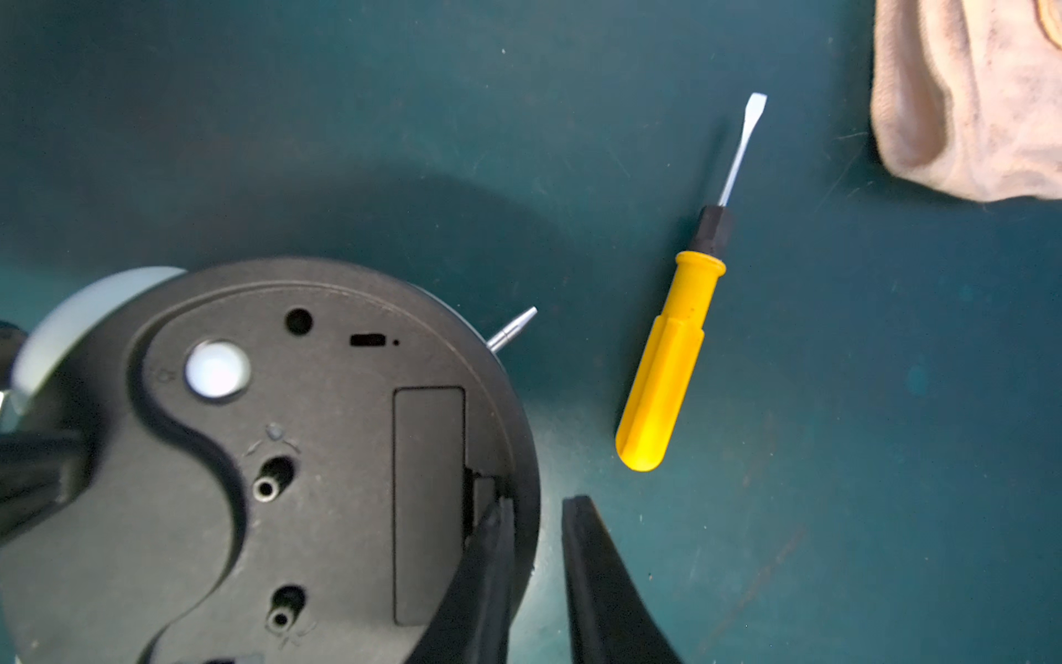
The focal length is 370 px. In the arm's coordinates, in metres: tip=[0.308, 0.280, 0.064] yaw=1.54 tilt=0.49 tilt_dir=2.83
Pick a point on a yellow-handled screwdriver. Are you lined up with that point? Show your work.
Yellow-handled screwdriver: pixel (669, 373)
Going straight down, the gripper lands at: (531, 522)
Offset right in the image ≈ 0.059 m
Offset up in the image ≈ 0.031 m
Image right, in the arm's axes = (cos(yaw), sin(yaw)) = (cos(1.54), sin(1.54)) = (0.031, 1.000)
Image up, in the arm's axes = (-sin(yaw), cos(yaw)) = (-1.000, 0.031)
Move = offset right × image right + offset up × image up = 0.059 × (0.031, 1.000) + 0.031 × (-1.000, 0.031) = (-0.029, 0.060) m
Goal = tip + move = (0.308, 0.280) + (-0.029, 0.060) = (0.279, 0.340) m
Distance to move = √((-0.029)² + 0.060²) = 0.067 m
Lined up (within 0.02 m)? 0.067 ≥ 0.02, so no
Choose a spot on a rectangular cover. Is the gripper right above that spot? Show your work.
Rectangular cover: pixel (428, 506)
Going straight down, the gripper lands at: (531, 522)
Offset right in the image ≈ -0.026 m
Offset up in the image ≈ 0.006 m
Image right, in the arm's axes = (cos(yaw), sin(yaw)) = (cos(1.54), sin(1.54)) = (0.031, 1.000)
Image up, in the arm's axes = (-sin(yaw), cos(yaw)) = (-1.000, 0.031)
Move = offset right × image right + offset up × image up = -0.026 × (0.031, 1.000) + 0.006 × (-1.000, 0.031) = (-0.007, -0.026) m
Goal = tip + move = (0.308, 0.280) + (-0.007, -0.026) = (0.301, 0.254) m
Distance to move = √((-0.007)² + (-0.026)²) = 0.027 m
Lined up (within 0.02 m)? 0.027 ≥ 0.02, so no
